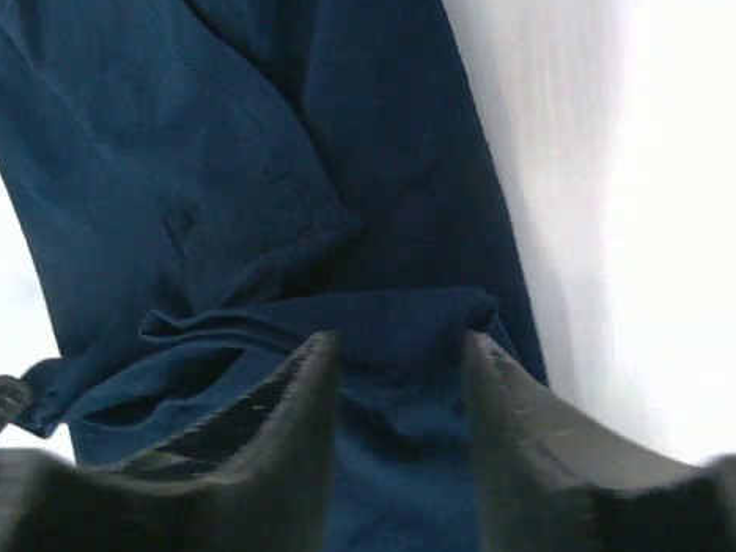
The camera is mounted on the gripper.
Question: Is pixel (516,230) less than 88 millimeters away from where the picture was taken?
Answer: no

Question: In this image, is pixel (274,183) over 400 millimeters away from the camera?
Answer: no

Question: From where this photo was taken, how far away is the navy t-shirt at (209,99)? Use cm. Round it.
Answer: approx. 21 centimeters

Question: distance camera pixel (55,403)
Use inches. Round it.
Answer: approx. 10 inches

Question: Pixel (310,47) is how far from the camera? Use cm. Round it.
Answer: approx. 20 centimeters

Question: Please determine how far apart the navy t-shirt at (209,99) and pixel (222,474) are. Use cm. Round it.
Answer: approx. 17 centimeters

